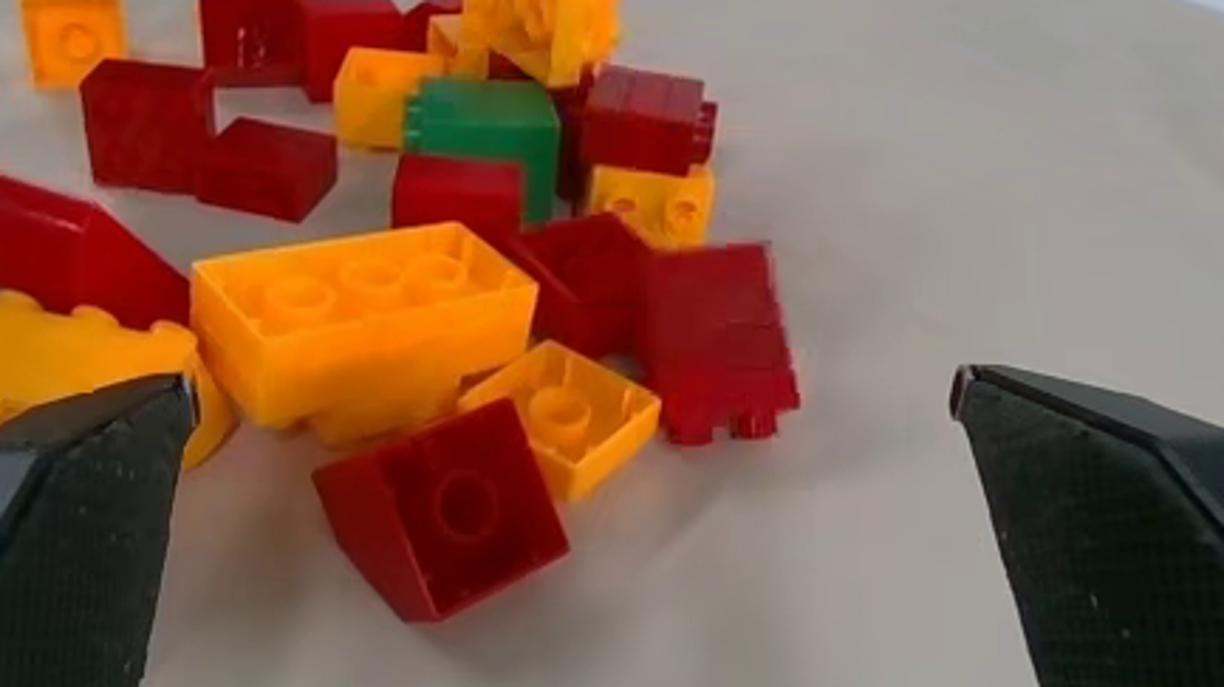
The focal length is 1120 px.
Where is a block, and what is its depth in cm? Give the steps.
Location: (442, 515)
Opposite edges: (410, 436), (476, 601)
Apparent span = √((476 - 410)² + (601 - 436)²) = 178 px
Actual span ≈ 2.8 cm
Distance from the camera = focal length · actual span / apparent span = 1120 · 2.8 / 178 = 17.6 cm
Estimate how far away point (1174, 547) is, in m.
0.071
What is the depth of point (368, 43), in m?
0.348
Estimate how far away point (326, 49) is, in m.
0.347
